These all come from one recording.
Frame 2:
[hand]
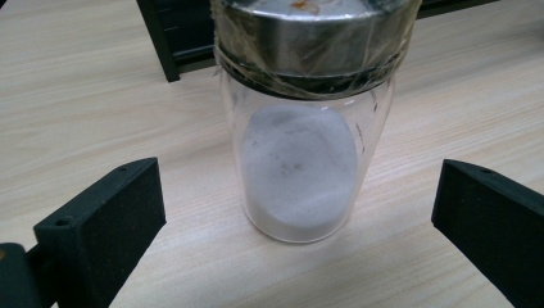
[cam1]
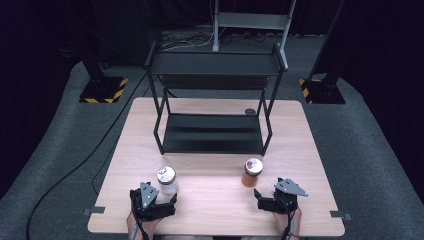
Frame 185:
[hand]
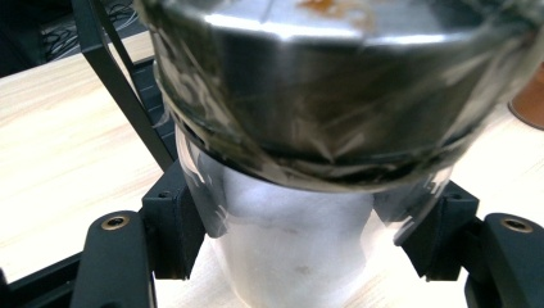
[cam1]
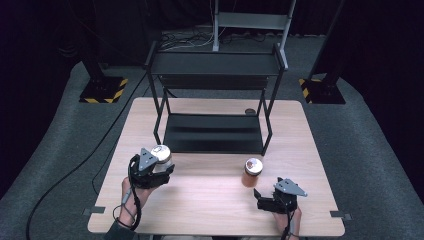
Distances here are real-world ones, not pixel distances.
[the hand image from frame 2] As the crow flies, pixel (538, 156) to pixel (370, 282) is 6.2 inches.
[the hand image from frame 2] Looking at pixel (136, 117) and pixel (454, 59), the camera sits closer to pixel (136, 117).
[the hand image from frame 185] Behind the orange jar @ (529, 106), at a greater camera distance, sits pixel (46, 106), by 2.8 inches.
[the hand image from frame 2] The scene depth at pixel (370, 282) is 5.4 inches.
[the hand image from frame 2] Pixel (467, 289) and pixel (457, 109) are 5.9 inches apart.
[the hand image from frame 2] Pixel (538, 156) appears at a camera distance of 7.5 inches.
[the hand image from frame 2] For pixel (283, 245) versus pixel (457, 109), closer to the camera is pixel (283, 245).
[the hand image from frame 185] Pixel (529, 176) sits 10.0 inches from the camera.
